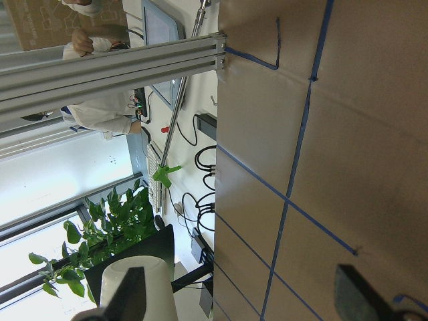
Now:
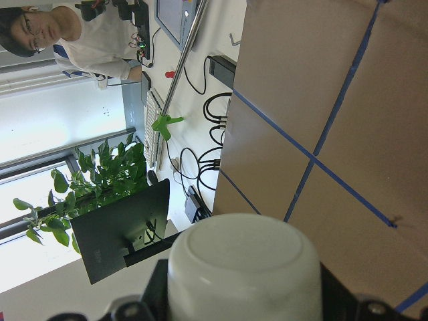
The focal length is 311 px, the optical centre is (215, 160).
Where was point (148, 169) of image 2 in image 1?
[155, 214]
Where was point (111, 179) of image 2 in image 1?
[121, 225]
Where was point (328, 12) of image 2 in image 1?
[277, 86]
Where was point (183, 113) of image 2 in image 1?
[180, 162]
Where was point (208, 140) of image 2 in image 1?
[203, 186]
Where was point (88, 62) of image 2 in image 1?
[93, 121]
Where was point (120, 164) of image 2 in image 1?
[129, 209]
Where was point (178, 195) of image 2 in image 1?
[184, 237]
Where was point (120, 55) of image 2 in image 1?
[121, 113]
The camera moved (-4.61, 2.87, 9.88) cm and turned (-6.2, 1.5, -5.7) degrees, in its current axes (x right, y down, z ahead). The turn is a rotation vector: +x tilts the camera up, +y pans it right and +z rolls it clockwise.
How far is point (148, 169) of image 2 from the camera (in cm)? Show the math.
Same point in image 1: (155, 214)
Lens distortion: small
With the camera's turn undone = (155, 214) rotated by (6.2, -1.5, 5.7) degrees = (144, 174)
Shift in y = 174 - 169 = 5 px, too small to triangulate
Depth by eye ≈ 164.4 cm
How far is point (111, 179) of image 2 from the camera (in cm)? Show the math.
Same point in image 1: (121, 225)
Lens distortion: small
With the camera's turn undone = (121, 225) rotated by (6.2, -1.5, 5.7) degrees = (109, 181)
Shift in x = 109 - 111 = -2 px, too small to triangulate
Depth by eye ≈ 292.0 cm
